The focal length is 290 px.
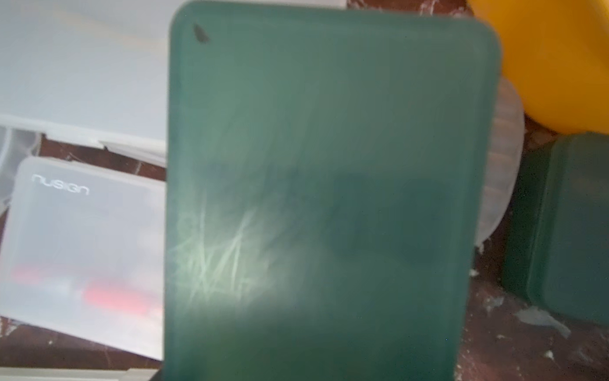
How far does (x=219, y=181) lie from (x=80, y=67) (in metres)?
0.097

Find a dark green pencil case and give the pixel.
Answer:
[322, 213]

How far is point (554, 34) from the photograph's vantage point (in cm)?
10.3

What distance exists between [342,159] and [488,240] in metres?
0.120

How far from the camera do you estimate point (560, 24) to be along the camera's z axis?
0.323ft

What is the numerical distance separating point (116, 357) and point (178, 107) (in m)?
0.146

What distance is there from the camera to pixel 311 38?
0.062 metres

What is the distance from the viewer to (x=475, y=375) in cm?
14.1

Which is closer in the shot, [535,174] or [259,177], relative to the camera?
[259,177]

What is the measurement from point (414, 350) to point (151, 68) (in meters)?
0.124

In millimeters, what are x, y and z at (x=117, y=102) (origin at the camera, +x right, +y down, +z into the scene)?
(-73, -32, 114)

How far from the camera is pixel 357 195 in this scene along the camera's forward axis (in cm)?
6.3

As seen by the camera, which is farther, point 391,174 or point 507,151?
point 507,151

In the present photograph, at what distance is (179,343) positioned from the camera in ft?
0.218

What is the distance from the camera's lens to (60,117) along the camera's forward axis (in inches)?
4.50

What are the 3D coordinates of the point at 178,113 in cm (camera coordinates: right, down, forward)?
(-2.7, -1.5, 6.3)

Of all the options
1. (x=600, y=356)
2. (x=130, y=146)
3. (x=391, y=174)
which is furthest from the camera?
(x=600, y=356)

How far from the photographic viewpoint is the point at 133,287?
0.427 ft
